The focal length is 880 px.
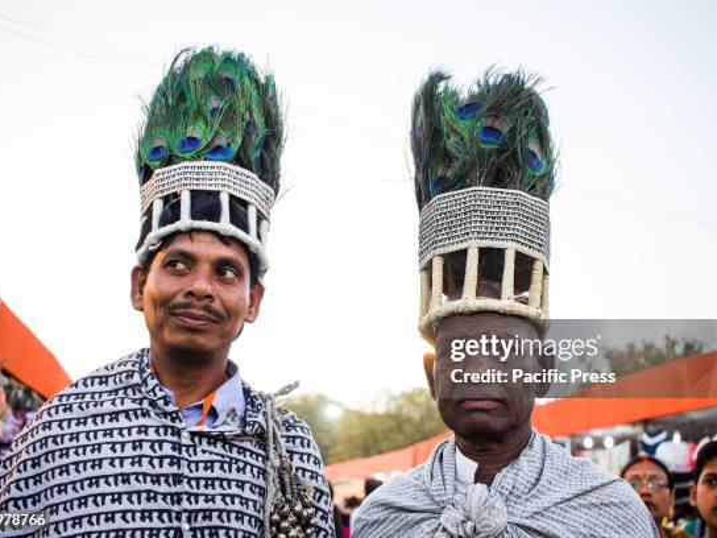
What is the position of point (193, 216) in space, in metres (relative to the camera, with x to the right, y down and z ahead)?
(-0.59, -0.18, 3.11)

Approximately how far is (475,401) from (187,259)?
113cm

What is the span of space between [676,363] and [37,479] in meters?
6.43

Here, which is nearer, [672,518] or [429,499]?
[429,499]

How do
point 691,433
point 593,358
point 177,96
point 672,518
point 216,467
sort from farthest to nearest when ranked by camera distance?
1. point 691,433
2. point 672,518
3. point 593,358
4. point 177,96
5. point 216,467

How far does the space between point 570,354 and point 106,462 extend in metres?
1.92

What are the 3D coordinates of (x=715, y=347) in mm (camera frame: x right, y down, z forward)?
(3037, 668, 7463)

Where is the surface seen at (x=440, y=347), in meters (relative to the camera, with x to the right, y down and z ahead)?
(0.31, 0.29, 3.28)

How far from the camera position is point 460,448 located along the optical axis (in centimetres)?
328

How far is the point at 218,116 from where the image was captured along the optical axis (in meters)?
3.35

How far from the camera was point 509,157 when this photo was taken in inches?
135

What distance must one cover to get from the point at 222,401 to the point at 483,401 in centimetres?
92

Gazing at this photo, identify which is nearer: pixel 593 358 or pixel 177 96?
pixel 177 96

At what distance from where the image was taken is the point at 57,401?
3022 mm

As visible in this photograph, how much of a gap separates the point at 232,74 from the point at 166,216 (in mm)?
725

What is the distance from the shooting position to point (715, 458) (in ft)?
16.5

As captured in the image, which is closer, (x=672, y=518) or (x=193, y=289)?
(x=193, y=289)

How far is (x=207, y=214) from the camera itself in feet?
10.2

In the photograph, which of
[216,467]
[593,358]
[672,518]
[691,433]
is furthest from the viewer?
[691,433]

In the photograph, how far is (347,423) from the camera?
50722 mm

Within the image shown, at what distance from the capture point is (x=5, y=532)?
9.19 feet

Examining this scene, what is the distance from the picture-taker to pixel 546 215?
3.44 meters

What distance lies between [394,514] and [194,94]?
5.80ft
